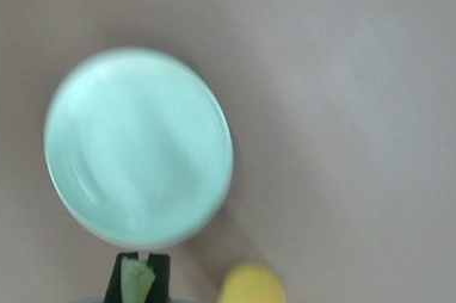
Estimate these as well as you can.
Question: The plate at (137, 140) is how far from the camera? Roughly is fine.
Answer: 49 centimeters

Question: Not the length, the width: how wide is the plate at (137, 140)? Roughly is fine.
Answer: 20 centimeters

